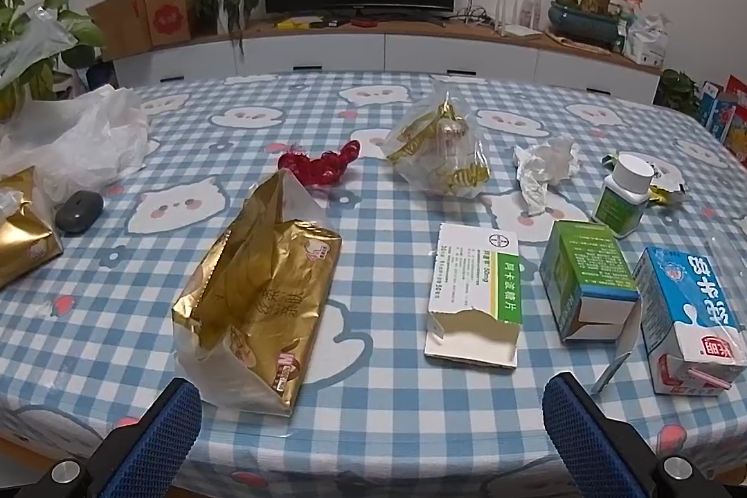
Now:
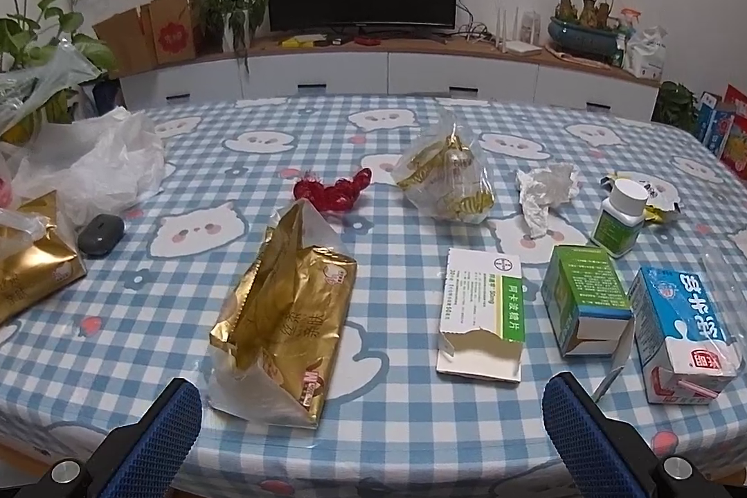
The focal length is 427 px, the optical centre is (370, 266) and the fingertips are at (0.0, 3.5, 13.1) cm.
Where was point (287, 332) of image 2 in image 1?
[263, 311]
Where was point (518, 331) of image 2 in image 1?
[515, 312]
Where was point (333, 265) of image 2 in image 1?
[315, 240]
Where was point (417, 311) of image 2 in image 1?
[405, 289]
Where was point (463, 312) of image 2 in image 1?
[454, 290]
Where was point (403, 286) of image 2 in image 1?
[390, 263]
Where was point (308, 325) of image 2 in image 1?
[286, 303]
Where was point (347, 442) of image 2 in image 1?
[325, 431]
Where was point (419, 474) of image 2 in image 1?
[404, 468]
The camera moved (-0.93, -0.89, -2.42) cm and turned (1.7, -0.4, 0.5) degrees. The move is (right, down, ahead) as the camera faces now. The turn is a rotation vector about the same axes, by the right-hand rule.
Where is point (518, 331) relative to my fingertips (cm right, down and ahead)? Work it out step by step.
Same point in image 1: (515, 312)
Lens distortion: small
With the camera's turn undone = (515, 312) rotated by (-1.7, 0.4, -0.5) degrees = (519, 324)
Shift in y = 324 - 331 = -7 px, too small to triangulate
Depth ~ 28.2 cm
Right of the camera ~ 10.3 cm
Down from the camera ~ 4.5 cm
From the fingertips = (right, down, depth) - fingertips = (10.3, 4.5, 28.2) - (0.0, 3.5, 13.1) = (10.3, 1.0, 15.1) cm
Between the fingers? no
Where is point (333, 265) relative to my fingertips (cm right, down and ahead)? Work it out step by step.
Same point in image 1: (315, 240)
Lens distortion: small
With the camera's turn undone = (315, 240) rotated by (-1.7, 0.4, -0.5) degrees = (318, 253)
Shift in x = 318 - 333 = -15 px
Pixels from centre = 318 - 370 = -52 px
Depth = (focal length * move right - pixels from centre * move ahead) / shift = (427 * (-0.93) - (-52) * (-2.42)) / (-15) = (-397.11 - 125.84) / (-15) = -522.95 / (-15) = 34.9 cm
Right of the camera = (x - centre x) * depth / focal length = (333 - 370) * 34.9 / 427 = -3.0 cm
Down from the camera = (y - centre y) * depth / focal length = (265 - 266) * 34.9 / 427 = -0.1 cm
From the fingertips = (right, down, depth) - fingertips = (-3.0, -0.1, 34.9) - (0.0, 3.5, 13.1) = (-3.0, -3.6, 21.8) cm
Between the fingers? no
